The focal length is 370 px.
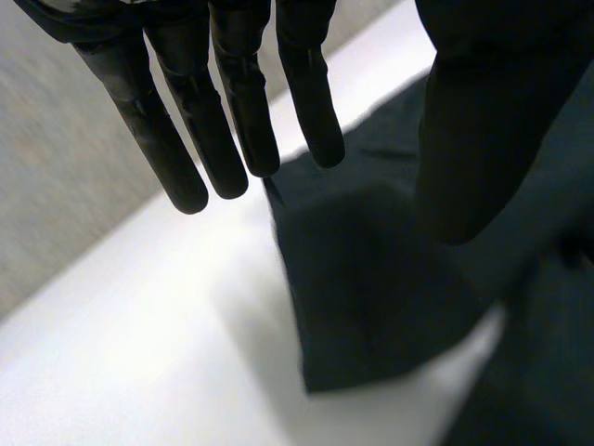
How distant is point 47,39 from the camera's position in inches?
18.18

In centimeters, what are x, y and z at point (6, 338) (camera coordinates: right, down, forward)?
(-39.0, 15.1, 48.4)

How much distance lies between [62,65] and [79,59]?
0.86 inches

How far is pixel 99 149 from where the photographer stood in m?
0.51

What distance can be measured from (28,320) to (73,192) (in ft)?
0.59

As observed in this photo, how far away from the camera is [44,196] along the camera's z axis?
0.49 metres

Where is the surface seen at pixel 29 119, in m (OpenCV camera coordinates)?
(-0.346, -0.138, 0.465)

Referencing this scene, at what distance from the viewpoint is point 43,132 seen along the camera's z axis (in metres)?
0.47

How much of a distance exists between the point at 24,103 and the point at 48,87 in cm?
3.5

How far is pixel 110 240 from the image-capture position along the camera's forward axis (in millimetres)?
536

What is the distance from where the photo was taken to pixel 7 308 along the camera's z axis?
486 mm

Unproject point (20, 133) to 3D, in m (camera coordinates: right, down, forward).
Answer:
(-0.355, -0.119, 0.463)

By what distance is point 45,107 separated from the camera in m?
0.47

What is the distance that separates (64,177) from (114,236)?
104 millimetres

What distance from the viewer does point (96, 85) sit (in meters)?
0.50

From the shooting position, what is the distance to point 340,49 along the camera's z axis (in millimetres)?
685

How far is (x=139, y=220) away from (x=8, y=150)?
0.18m
